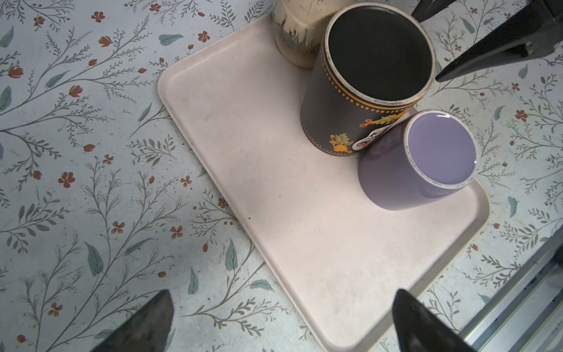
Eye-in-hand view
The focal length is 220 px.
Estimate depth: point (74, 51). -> 28.7 cm
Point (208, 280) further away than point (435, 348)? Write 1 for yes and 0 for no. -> 1
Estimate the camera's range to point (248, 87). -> 29.6 cm
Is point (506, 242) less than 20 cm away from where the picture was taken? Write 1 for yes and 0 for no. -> 0
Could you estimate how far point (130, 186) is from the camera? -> 25.5 cm
